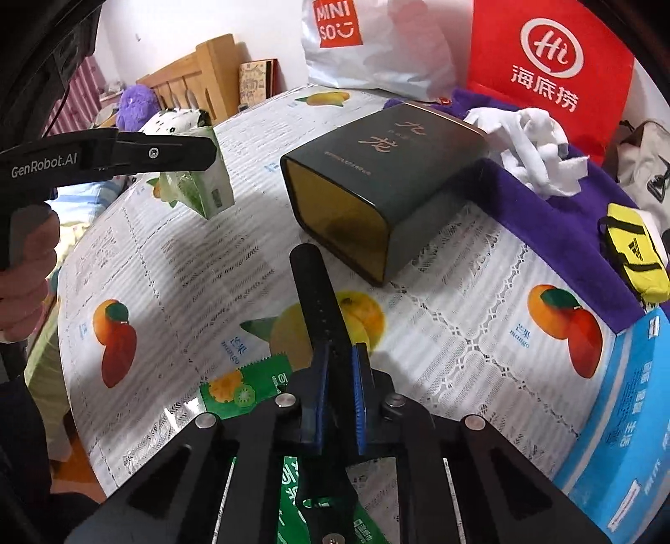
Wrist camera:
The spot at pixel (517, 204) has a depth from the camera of 15.0 centimeters.
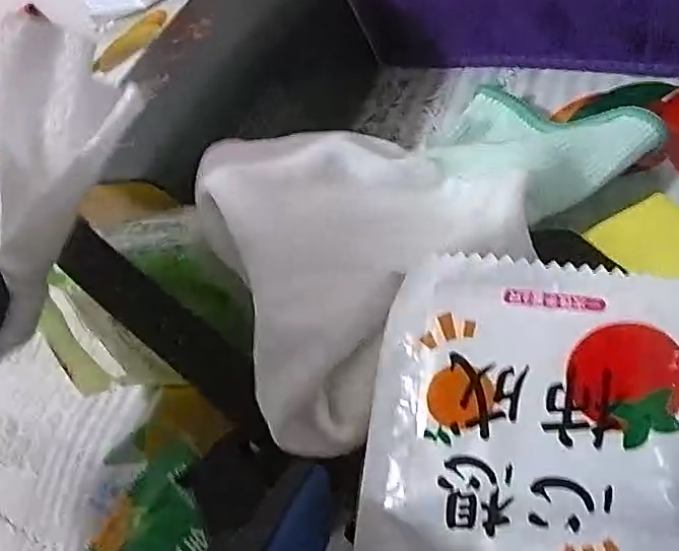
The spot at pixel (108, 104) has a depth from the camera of 14.3 centimeters.
